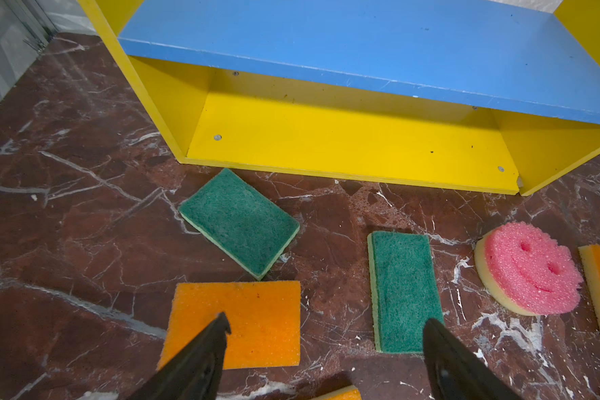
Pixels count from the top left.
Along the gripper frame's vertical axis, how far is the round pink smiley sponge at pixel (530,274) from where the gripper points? down by 0.097 m
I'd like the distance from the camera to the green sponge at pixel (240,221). 0.255 m
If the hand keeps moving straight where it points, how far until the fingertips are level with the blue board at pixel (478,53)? 0.220 m
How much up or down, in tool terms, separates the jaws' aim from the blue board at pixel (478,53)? up by 0.112 m
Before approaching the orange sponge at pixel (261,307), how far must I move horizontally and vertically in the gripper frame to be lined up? left by 0.058 m; down by 0.094 m
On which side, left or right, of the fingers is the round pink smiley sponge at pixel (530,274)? right
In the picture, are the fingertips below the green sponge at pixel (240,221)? yes
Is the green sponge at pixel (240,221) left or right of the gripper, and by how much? left by 0.090 m
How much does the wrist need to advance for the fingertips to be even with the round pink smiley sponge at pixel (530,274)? 0.133 m
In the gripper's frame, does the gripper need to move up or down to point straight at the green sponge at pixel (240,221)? down
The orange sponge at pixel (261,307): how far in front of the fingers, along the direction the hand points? 0.093 m
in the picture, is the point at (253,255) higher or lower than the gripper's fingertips higher
